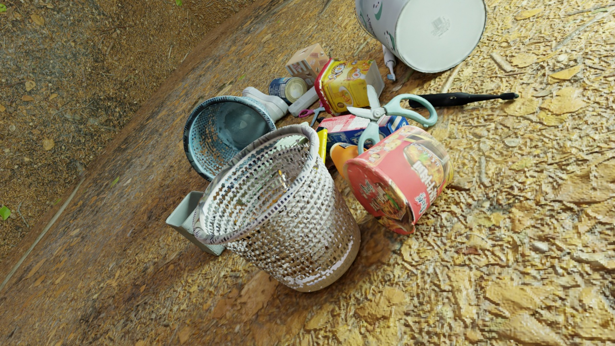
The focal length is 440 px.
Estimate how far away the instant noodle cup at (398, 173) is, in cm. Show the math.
Edge pixels: (362, 206), (448, 154)
Physical span parallel to the image plane ~ 14.7 cm
Span in pixels = sqrt((448 - 362)**2 + (206 - 154)**2) = 100 px
Depth = focal length * physical span / span in pixels = 440 * 14.7 / 100 = 64.7 cm
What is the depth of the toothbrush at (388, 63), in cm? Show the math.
Edge pixels: (386, 46), (392, 81)
Physical span parallel to the image plane ~ 8.5 cm
Span in pixels = sqrt((392 - 386)**2 + (81 - 46)**2) = 36 px
Depth = focal length * physical span / span in pixels = 440 * 8.5 / 36 = 103.9 cm
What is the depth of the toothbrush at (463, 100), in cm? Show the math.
Edge pixels: (408, 101), (518, 95)
Physical span parallel to the image plane ~ 19.5 cm
Span in pixels = sqrt((518 - 408)**2 + (101 - 95)**2) = 110 px
Depth = focal length * physical span / span in pixels = 440 * 19.5 / 110 = 78.0 cm
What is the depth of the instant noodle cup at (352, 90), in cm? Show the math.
Edge pixels: (314, 85), (384, 85)
Physical span parallel to the image plane ~ 16.1 cm
Span in pixels = 384 - 314 = 70 px
Depth = focal length * physical span / span in pixels = 440 * 16.1 / 70 = 101.2 cm
